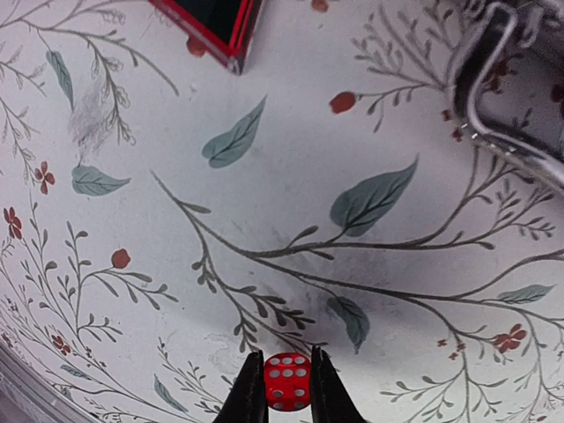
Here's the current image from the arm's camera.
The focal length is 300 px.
depth to the tiny red die at (285,380) (inches) ... 3.0
depth gap the surface at (73,381) vs the surface at (176,87) (inches) ... 2.2
point-to-point distance the floral table at (290,159)–the tiny red die at (285,380) (inches) ... 2.5
3D dist the surface at (134,236) to the surface at (232,139) (inches) ... 2.1
farther from camera (the surface at (401,117) vs the surface at (446,387)) ... surface at (446,387)
the floral table at (290,159) range from camera (inches) ... 3.5
the surface at (310,318) camera depth (inches) ... 4.0
the surface at (401,117) ↔ the surface at (446,387) distance (inches) ... 4.4
